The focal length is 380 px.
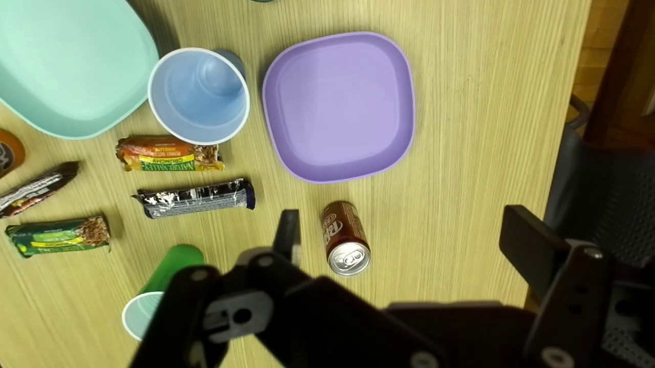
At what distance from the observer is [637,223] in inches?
29.85

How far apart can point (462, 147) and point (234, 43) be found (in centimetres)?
33.4

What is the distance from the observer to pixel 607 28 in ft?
4.149

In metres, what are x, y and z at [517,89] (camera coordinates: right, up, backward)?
(0.249, 0.126, -0.499)

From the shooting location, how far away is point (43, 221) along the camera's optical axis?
0.521 m

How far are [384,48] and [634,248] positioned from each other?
694 millimetres

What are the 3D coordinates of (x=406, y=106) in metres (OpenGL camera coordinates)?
(0.099, 0.100, -0.484)

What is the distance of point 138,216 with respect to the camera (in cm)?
53.4

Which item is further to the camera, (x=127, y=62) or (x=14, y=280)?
(x=14, y=280)

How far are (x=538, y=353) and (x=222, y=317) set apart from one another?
3.21 inches

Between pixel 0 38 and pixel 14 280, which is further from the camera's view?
pixel 14 280

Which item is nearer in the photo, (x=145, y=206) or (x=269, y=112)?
(x=269, y=112)

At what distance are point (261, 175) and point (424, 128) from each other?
9.21 inches

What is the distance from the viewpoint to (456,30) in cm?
45.6

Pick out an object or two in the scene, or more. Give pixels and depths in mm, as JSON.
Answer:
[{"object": "Dr Pepper can", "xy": [343, 230], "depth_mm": 491}]

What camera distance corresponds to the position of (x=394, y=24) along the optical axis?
0.447 meters

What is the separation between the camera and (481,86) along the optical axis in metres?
0.492

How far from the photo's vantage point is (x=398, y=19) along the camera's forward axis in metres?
0.444
